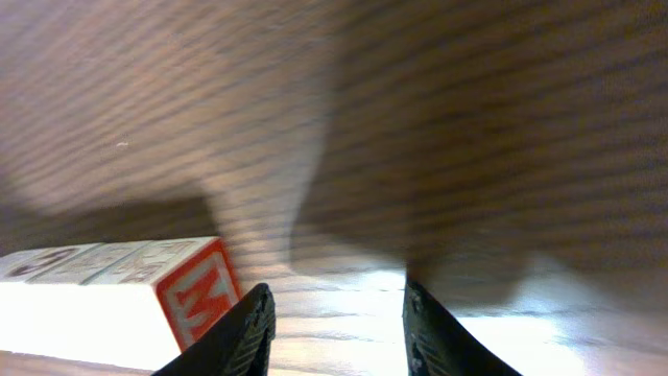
**depth from camera for the blocks at (115, 298)
A) 9 cm B) 19 cm C) 72 cm D) 36 cm**
A) 9 cm

**Is it the spot at (307, 318) or the spot at (407, 311) that's closer to the camera?
A) the spot at (307, 318) B) the spot at (407, 311)**
B) the spot at (407, 311)

**Which of the spot at (357, 336) and the spot at (444, 212) is at the greater distance from the camera?
A) the spot at (444, 212) B) the spot at (357, 336)**
B) the spot at (357, 336)

